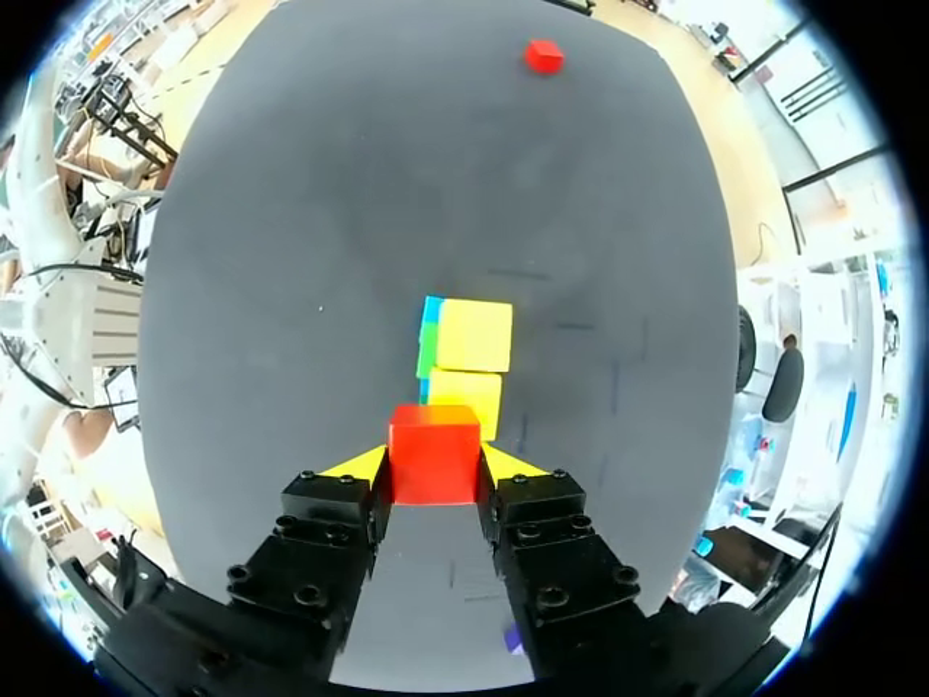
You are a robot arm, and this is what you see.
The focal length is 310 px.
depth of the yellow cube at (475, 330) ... 13 centimetres
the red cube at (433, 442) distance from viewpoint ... 9 centimetres
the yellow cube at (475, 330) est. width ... 3 centimetres
